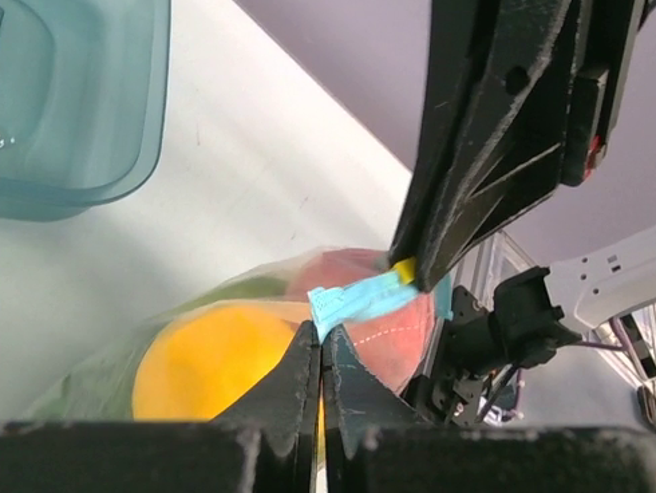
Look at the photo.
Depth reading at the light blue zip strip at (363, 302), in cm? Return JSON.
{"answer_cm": 18.1}
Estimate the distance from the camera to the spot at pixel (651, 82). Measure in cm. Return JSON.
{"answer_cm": 65.7}
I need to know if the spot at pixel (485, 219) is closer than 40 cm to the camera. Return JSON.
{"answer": true}
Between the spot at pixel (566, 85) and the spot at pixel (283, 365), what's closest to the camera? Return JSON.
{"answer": "spot at pixel (283, 365)"}
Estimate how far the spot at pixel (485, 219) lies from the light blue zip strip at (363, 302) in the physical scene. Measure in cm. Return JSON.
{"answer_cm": 6.8}
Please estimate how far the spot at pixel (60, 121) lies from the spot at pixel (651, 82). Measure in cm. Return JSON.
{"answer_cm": 67.1}
